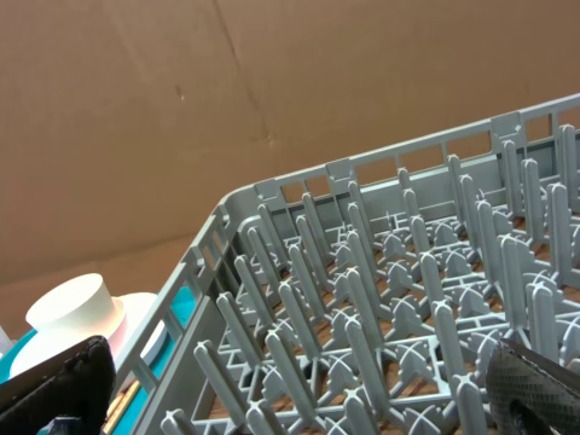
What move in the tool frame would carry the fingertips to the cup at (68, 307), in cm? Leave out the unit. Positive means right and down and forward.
-23, 17, 23
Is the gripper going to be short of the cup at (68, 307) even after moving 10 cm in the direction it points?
yes
